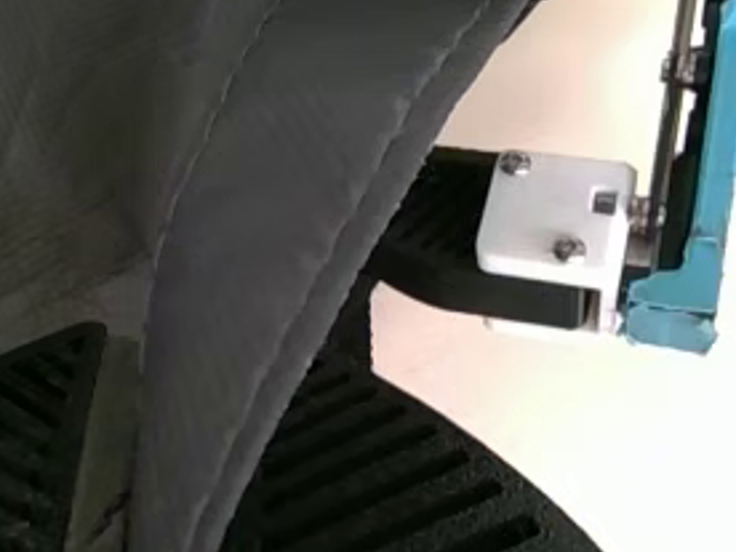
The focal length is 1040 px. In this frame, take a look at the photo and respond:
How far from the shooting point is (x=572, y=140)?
420 millimetres

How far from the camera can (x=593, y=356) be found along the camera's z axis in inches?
15.95

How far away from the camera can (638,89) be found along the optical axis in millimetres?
442

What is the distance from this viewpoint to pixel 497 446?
37.8cm

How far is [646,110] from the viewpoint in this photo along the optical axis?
1.451 feet

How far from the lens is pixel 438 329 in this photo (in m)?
0.373

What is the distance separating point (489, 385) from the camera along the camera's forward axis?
1.247ft
